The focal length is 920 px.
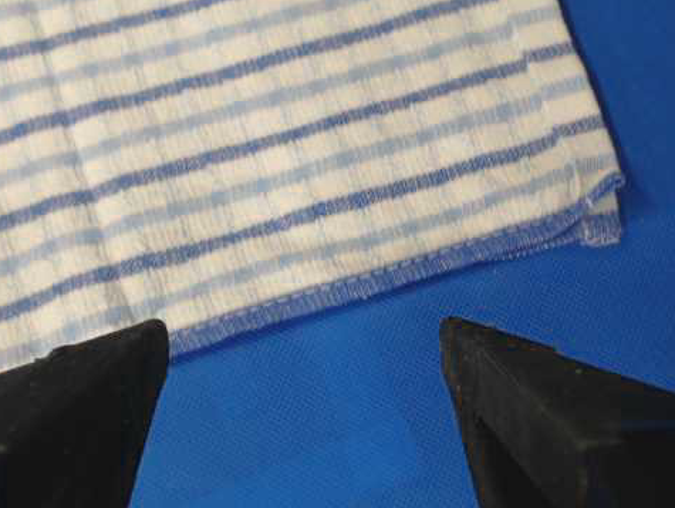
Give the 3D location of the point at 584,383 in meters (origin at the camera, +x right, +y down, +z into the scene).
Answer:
(0.029, 0.015, 0.108)

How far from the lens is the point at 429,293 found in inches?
10.99

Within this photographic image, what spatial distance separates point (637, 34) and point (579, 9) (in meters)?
0.021

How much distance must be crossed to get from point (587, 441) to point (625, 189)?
0.218 meters

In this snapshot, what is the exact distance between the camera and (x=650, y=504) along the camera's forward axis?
0.078m

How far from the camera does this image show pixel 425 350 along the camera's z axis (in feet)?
0.897

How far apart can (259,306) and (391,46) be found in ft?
0.317

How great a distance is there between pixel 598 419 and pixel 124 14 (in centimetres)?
25.1

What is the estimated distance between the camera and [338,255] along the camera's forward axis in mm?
281

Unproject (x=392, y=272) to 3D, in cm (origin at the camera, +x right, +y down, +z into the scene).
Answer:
(1.7, 0.6, 27.9)

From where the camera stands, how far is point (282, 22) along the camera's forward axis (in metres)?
0.306

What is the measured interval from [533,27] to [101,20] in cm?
14.1

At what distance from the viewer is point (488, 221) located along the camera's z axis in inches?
11.22

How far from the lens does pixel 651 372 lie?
0.898 feet

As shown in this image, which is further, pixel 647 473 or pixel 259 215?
pixel 259 215

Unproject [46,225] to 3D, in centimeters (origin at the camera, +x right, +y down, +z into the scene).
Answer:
(-8.8, -0.9, 27.9)

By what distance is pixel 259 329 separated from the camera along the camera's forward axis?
273 millimetres

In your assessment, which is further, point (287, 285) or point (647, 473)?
point (287, 285)

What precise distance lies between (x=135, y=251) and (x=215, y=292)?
0.090 feet

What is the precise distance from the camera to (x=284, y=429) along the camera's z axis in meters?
0.264
